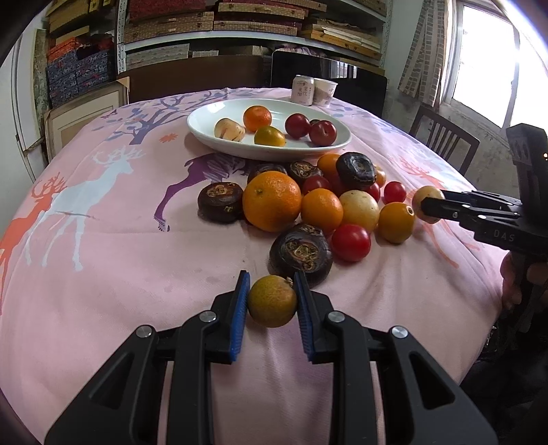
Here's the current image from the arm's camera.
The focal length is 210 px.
Checking point (202, 63) against point (433, 319), the one with less depth is point (433, 319).
In the real scene, point (202, 63) and point (263, 291) are separated by 133.1 cm, point to point.
Between point (217, 113) and point (263, 291), the one closer to the camera is point (263, 291).
Along the camera's viewing axis, point (282, 182) is 15.5 cm out.
